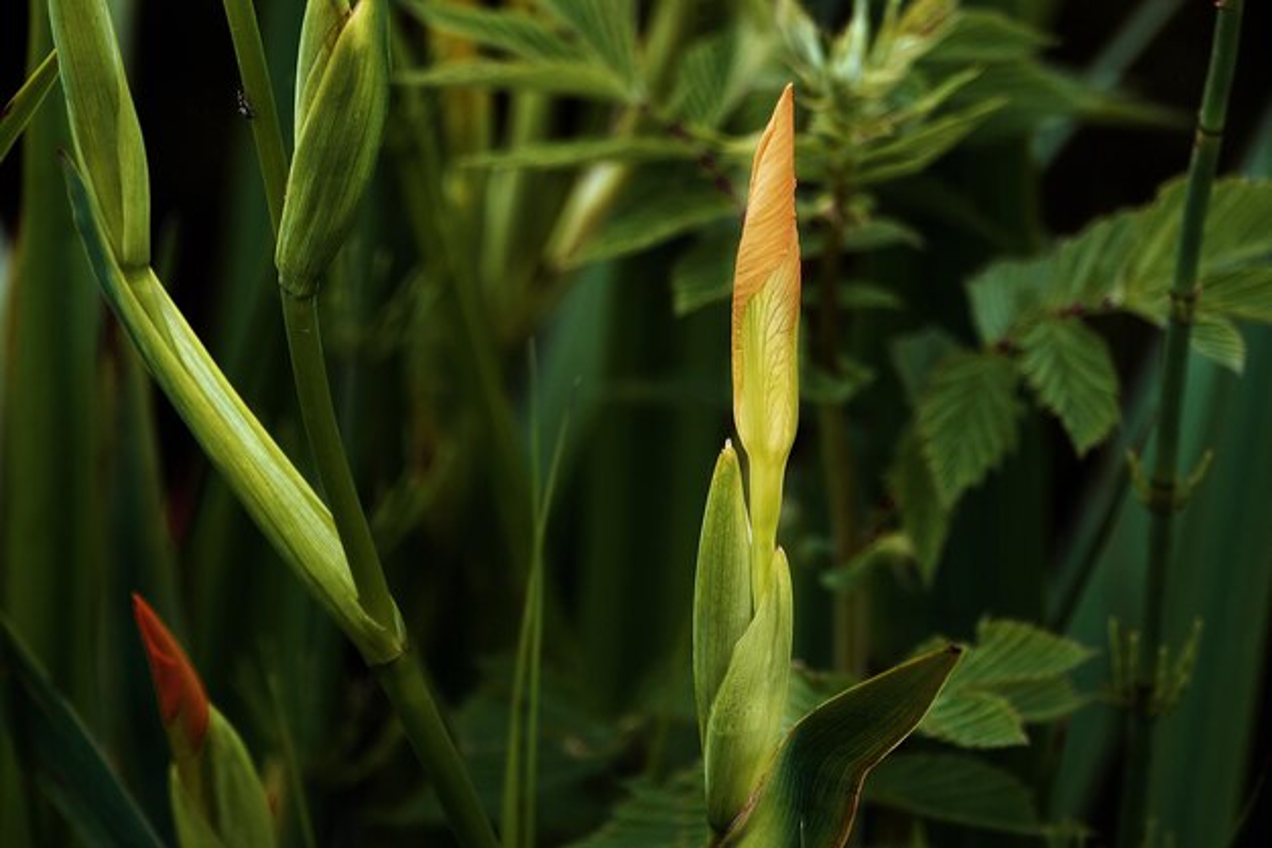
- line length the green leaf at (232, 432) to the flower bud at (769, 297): 9.1 cm
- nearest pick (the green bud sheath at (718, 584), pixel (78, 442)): the green bud sheath at (718, 584)
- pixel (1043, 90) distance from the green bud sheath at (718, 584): 26.2 cm
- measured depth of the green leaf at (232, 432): 43.8 cm
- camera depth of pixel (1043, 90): 65.5 cm
